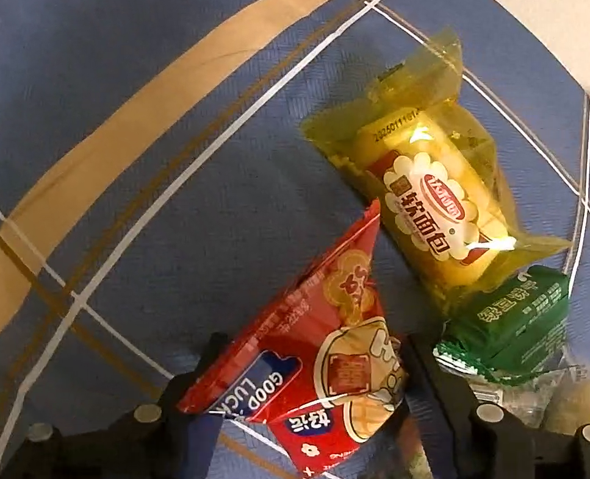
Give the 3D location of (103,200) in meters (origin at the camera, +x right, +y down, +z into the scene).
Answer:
(-0.072, -0.015, 0.127)

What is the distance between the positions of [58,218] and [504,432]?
153 mm

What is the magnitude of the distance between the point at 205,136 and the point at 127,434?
11.4 cm

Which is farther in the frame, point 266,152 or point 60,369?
point 266,152

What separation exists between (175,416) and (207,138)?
106 mm

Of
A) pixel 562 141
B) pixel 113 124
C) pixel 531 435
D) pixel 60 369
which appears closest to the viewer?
pixel 531 435

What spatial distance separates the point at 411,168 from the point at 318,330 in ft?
0.214

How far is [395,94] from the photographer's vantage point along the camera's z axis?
138 mm

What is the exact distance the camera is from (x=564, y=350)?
0.556 ft

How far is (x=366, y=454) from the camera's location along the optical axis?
129 mm

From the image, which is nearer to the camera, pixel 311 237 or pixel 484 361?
pixel 484 361

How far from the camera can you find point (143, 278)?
0.408 feet

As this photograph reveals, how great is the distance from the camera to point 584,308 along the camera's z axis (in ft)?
0.600

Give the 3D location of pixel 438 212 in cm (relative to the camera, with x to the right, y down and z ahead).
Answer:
(4.9, -0.9, 12.2)

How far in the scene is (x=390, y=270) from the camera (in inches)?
5.98

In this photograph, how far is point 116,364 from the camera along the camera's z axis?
0.374 ft

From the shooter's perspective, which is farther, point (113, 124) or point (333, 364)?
point (113, 124)

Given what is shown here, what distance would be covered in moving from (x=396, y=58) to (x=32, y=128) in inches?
7.33

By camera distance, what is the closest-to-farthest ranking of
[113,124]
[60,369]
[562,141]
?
[60,369] < [113,124] < [562,141]

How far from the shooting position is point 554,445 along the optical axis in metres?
0.060

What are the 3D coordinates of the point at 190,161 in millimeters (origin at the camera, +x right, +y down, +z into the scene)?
(-41, -31, 141)

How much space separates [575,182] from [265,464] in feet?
0.857

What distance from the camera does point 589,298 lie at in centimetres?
18.6
